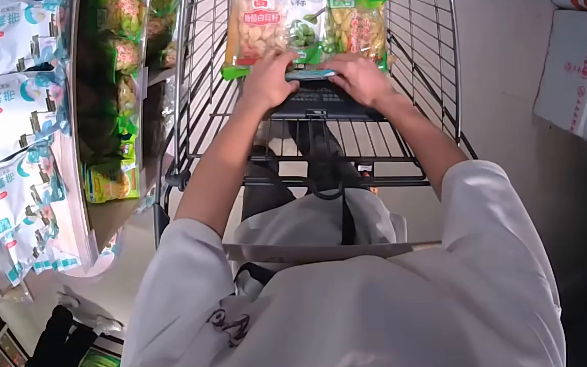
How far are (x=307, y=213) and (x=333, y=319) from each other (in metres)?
0.332

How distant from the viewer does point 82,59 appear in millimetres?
633

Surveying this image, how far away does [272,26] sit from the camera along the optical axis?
602mm

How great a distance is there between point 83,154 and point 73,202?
26.0cm

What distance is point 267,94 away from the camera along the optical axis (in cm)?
45.7

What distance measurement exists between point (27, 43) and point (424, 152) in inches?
26.77

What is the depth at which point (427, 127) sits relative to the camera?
0.417 meters

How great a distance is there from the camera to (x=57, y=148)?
548mm

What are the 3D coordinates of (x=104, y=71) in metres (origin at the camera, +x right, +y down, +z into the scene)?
(-0.515, -0.298, 0.700)

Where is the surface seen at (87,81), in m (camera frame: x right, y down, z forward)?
(-0.555, -0.268, 0.678)

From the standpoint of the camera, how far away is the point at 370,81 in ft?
1.561

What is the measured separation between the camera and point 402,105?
0.446 meters

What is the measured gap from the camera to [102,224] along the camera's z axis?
86.5 cm

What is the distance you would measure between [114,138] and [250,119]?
2.050ft

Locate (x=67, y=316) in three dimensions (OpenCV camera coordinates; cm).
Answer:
(-186.5, 119.5, 197.0)

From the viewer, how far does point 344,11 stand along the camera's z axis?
2.016ft

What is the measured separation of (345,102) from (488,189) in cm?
35.6

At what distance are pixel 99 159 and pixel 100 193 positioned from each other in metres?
0.118
